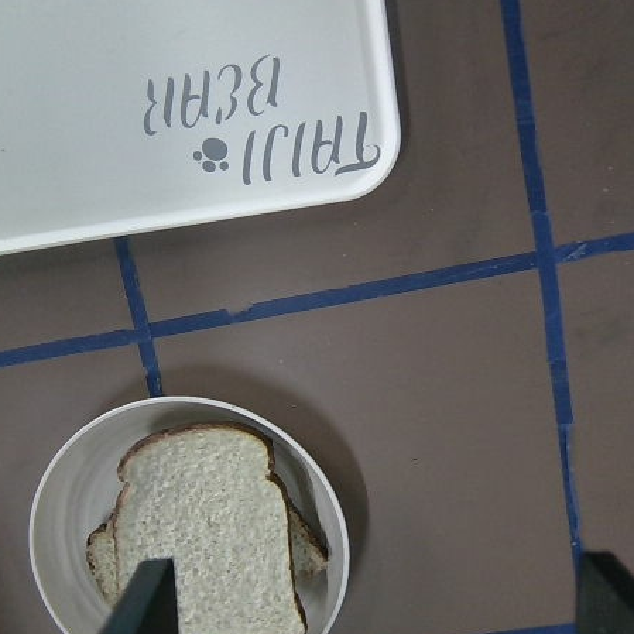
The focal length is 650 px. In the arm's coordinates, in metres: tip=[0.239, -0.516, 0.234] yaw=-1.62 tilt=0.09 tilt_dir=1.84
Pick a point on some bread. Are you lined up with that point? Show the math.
Bread: pixel (199, 501)
Where the gripper would land: (377, 380)
Offset right in the picture ≈ -0.104 m
Offset up in the picture ≈ -0.065 m
Picture right, in the arm's axes = (cos(yaw), sin(yaw)) = (cos(-1.62), sin(-1.62)) = (-0.049, -0.999)
Picture up, in the arm's axes = (-sin(yaw), cos(yaw)) = (0.999, -0.049)
Move = offset right * picture right + offset up * picture up = -0.104 * (-0.049, -0.999) + (-0.065) * (0.999, -0.049) = (-0.060, 0.107) m
New position = tip + move = (0.239, -0.516) + (-0.060, 0.107) = (0.179, -0.409) m
Distance to move = sqrt((-0.060)^2 + 0.107^2) = 0.123 m
Lined up (within 0.02 m)? 0.123 >= 0.02, so no
